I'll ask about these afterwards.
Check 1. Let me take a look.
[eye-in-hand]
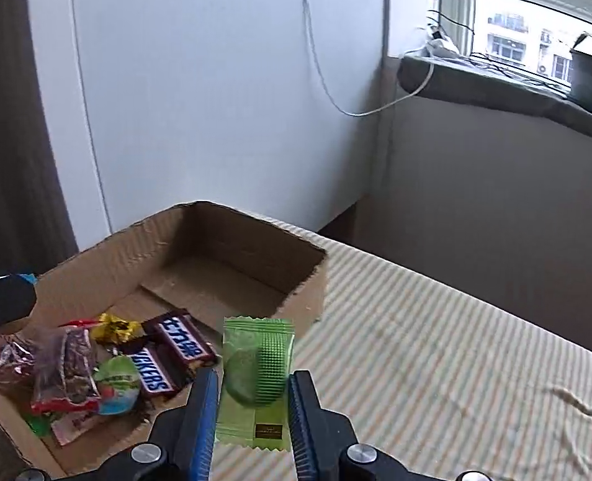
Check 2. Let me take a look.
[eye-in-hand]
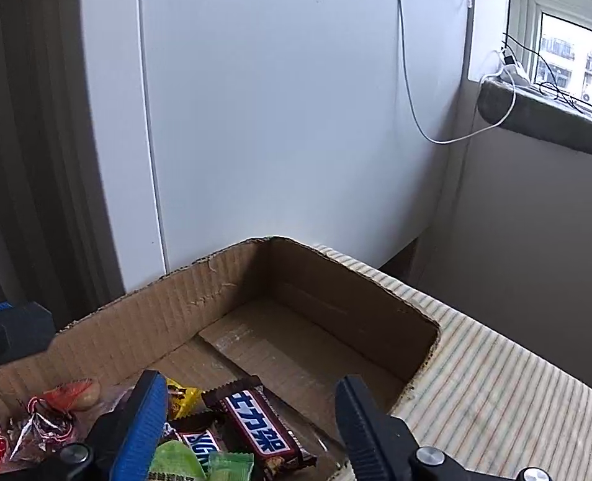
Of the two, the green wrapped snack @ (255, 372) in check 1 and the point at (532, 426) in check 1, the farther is the point at (532, 426) in check 1.
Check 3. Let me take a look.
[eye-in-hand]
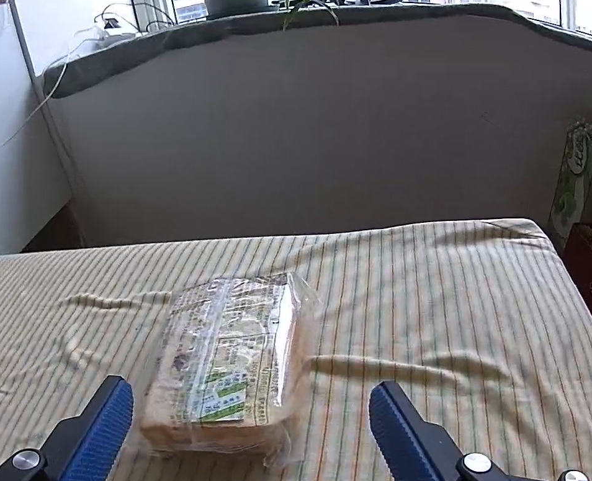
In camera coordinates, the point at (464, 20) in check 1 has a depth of one hundred fourteen centimetres.
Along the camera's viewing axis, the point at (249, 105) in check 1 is forty-four centimetres out.
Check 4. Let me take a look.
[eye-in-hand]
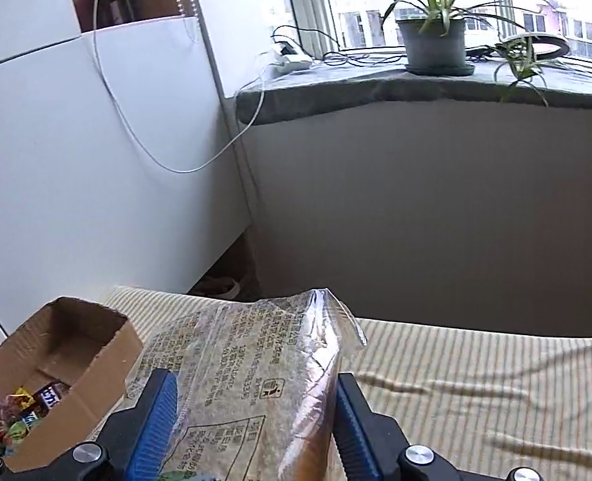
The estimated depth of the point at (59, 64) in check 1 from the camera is twenty-three centimetres.
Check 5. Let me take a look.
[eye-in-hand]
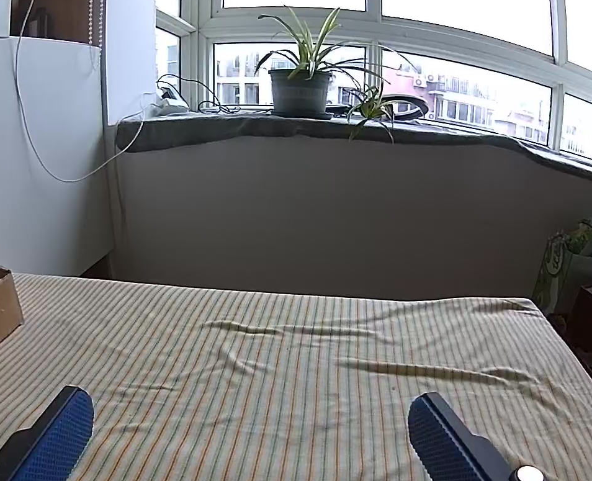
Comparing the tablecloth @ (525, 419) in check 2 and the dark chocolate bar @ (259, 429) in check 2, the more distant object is the tablecloth.
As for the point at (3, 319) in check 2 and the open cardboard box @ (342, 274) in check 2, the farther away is the open cardboard box @ (342, 274) in check 2.
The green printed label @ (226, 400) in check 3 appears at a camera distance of seventeen centimetres.
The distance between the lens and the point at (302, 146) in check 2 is thirty-five centimetres.
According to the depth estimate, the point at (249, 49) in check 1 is forty-one centimetres from the camera.
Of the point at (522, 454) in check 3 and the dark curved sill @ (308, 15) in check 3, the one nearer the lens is the point at (522, 454) in check 3.
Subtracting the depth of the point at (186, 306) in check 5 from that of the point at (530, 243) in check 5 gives forty-two centimetres.
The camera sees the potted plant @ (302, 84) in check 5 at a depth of eighty-three centimetres.
